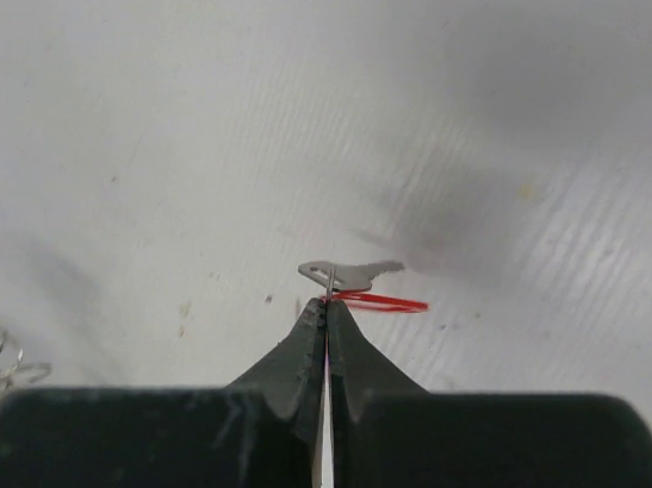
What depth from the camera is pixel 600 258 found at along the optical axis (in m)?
0.18

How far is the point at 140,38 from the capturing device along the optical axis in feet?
0.77

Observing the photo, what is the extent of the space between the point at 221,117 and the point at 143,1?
71mm

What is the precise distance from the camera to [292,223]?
8.82 inches

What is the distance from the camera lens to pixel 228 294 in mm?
243

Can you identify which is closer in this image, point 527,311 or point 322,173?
point 527,311

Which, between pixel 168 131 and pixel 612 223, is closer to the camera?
pixel 612 223

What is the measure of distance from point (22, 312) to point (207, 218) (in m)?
0.16

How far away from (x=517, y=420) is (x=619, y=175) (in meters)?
0.18

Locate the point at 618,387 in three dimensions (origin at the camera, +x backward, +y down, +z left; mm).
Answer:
(-186, 59, -120)

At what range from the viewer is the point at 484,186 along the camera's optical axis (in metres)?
0.19

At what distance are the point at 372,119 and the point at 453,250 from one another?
6.7cm

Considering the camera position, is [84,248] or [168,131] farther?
[84,248]

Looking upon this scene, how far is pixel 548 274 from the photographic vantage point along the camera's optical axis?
18.8 centimetres

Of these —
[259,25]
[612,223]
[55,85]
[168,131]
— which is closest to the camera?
[612,223]

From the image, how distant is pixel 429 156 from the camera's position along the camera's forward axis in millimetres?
197

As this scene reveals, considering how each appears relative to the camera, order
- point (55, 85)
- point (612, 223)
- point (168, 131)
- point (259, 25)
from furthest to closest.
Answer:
point (55, 85) → point (168, 131) → point (259, 25) → point (612, 223)

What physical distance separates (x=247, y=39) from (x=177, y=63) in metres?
0.04

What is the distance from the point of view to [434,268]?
0.669 feet

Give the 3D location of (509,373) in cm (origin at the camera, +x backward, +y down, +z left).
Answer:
(-20.0, 5.7, -8.0)

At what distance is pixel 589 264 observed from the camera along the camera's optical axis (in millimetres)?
182

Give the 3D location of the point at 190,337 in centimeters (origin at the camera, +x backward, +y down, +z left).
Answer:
(-25.7, 5.2, 7.5)

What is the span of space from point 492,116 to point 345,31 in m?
0.07
